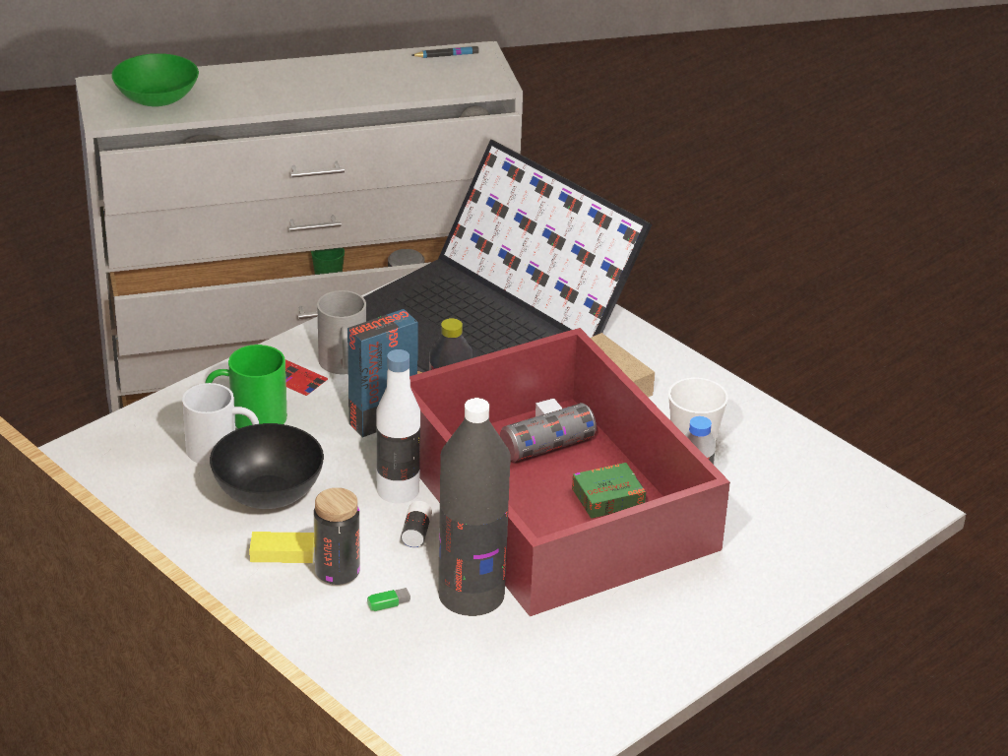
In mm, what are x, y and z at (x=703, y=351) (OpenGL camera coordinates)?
(448, 59, -4755)

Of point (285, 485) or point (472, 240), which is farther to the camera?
point (472, 240)

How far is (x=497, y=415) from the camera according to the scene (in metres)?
3.092

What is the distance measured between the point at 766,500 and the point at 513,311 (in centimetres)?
56.4

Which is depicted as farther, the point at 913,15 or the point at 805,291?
the point at 913,15

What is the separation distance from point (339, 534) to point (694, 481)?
495 mm

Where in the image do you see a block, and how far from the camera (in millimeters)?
[282, 547], 2829 millimeters

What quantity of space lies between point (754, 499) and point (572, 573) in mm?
351

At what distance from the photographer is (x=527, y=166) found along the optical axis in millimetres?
3344

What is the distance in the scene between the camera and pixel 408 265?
418.6cm

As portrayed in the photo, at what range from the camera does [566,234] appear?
10.787 feet

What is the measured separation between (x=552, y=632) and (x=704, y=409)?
491 millimetres

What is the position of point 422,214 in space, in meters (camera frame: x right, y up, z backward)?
(-0.162, 0.327, -4.213)

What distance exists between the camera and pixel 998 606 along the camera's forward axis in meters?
4.094

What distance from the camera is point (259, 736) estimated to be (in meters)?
2.496

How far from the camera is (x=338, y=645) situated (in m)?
2.710

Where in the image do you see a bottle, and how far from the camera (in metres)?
(473, 515), 2.661 metres

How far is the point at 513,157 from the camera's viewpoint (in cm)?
336.2

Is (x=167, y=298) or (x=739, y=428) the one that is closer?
(x=739, y=428)
